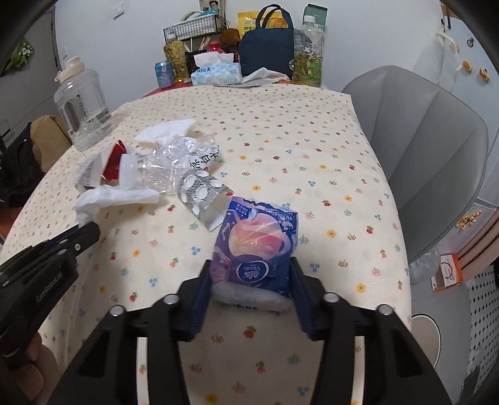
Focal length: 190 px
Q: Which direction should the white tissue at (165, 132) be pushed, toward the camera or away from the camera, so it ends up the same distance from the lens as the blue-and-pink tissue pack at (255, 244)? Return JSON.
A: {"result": "toward the camera"}
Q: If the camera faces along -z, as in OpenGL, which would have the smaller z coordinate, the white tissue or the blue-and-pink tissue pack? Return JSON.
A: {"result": "the white tissue"}
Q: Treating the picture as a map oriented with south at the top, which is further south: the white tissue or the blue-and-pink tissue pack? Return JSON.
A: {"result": "the white tissue"}
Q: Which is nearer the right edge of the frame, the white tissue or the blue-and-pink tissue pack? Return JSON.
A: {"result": "the blue-and-pink tissue pack"}
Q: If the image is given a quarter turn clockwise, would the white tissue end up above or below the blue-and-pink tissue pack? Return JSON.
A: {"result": "above"}
